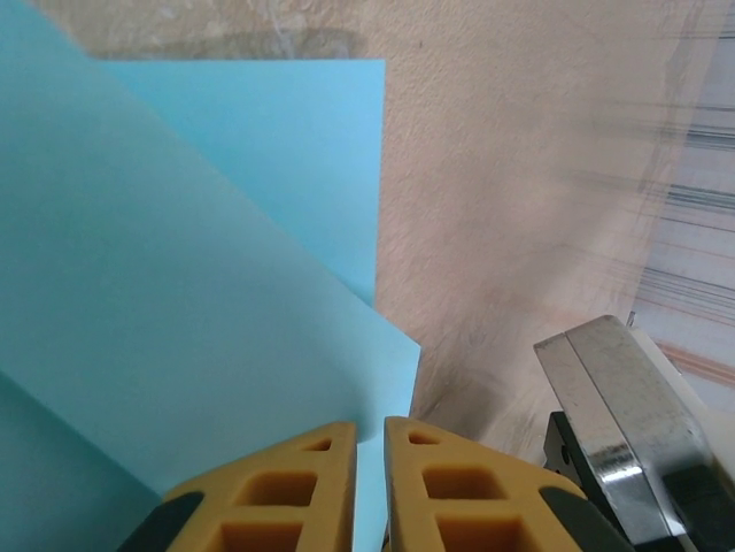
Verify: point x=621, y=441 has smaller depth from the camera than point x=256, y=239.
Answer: no
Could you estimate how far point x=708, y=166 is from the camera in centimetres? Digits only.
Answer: 52.5
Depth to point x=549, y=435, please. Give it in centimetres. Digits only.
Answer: 17.3
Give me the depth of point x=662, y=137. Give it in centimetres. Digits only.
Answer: 36.8
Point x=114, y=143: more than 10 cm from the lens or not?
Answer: no
